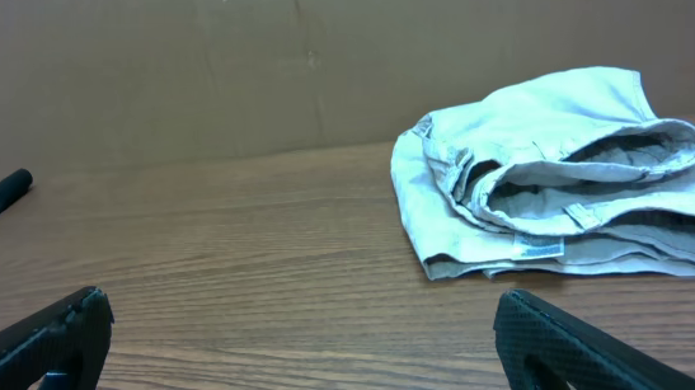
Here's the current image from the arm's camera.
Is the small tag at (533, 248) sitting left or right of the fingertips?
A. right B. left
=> A
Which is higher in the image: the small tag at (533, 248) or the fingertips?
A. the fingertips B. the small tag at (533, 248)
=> B
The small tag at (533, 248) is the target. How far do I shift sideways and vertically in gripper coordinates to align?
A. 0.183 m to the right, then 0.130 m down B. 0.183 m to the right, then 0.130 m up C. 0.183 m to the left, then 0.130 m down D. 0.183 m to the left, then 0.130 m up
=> A
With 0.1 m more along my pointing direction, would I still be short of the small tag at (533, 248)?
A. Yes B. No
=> A
